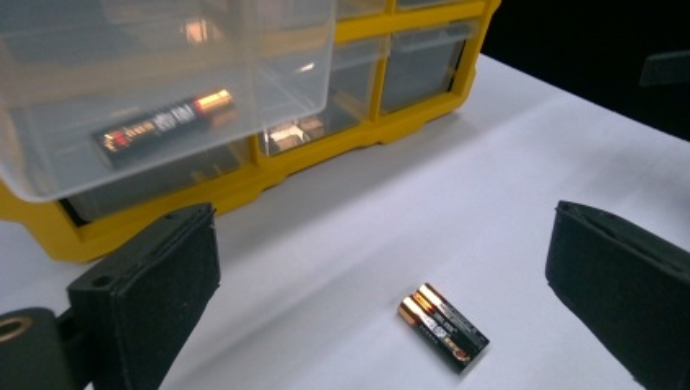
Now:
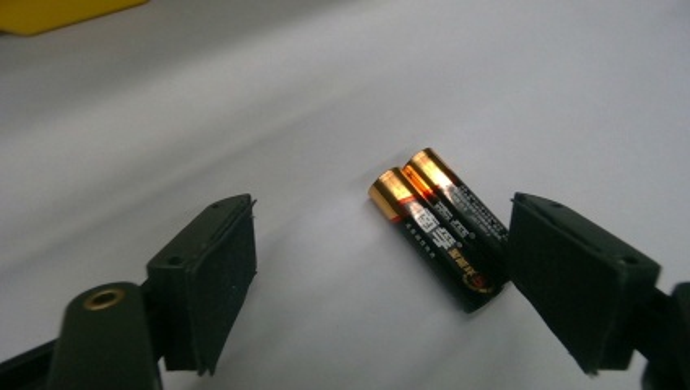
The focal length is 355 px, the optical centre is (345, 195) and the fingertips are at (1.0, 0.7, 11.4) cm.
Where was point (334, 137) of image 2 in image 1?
[373, 277]
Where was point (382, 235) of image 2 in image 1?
[406, 333]
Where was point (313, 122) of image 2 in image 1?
[360, 269]
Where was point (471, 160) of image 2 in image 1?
[451, 287]
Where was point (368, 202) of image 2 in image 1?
[397, 315]
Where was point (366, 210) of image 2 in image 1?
[396, 319]
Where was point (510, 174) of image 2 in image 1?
[475, 295]
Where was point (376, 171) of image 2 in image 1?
[399, 297]
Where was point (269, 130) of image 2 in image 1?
[336, 275]
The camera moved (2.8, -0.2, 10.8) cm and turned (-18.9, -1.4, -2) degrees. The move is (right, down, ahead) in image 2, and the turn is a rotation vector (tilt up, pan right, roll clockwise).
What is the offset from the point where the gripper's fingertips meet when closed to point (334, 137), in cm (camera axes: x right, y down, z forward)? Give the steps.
Match in image 1: (373, 277)
Lens distortion: small
Without the rotation = (373, 277) rotated by (18.9, 1.4, 2) degrees = (380, 159)
Parallax in x = 380 − 334 = 46 px
Pixels from centre = 380 − 345 = 35 px
Depth = (focal length × move right − pixels from centre × move ahead) ÷ parallax = (355 × 2.8 − 35 × 10.8) ÷ 46 = (994 − 378) ÷ 46 = 616 ÷ 46 = 13.4 cm
Right of the camera = (x − centre x) × depth ÷ focal length = (334 − 345) × 13.4 ÷ 355 = -0.4 cm
Down from the camera = (y − centre y) × depth ÷ focal length = (137 − 195) × 13.4 ÷ 355 = -2.2 cm
From the fingertips = (right, down, depth) − fingertips = (-0.4, -2.2, 13.4) − (1.0, 0.7, 11.4) = (-1.4, -2.9, 2.0) cm
Between the fingers? no
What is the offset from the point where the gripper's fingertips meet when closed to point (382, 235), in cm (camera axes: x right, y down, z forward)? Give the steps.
Match in image 1: (406, 333)
Lens distortion: small
Without the rotation = (406, 333) rotated by (18.9, 1.4, 2) degrees = (408, 212)
Parallax in x = 408 − 382 = 26 px
Pixels from centre = 408 − 345 = 63 px
Depth = (focal length × move right − pixels from centre × move ahead) ÷ parallax = (355 × 2.8 − 63 × 10.8) ÷ 26 = (994 − 680.4) ÷ 26 = 313.6 ÷ 26 = 12.1 cm
Right of the camera = (x − centre x) × depth ÷ focal length = (382 − 345) × 12.1 ÷ 355 = 1.3 cm
Down from the camera = (y − centre y) × depth ÷ focal length = (235 − 195) × 12.1 ÷ 355 = 1.4 cm
From the fingertips = (right, down, depth) − fingertips = (1.3, 1.4, 12.1) − (1.0, 0.7, 11.4) = (0.3, 0.7, 0.7) cm
Between the fingers? maybe
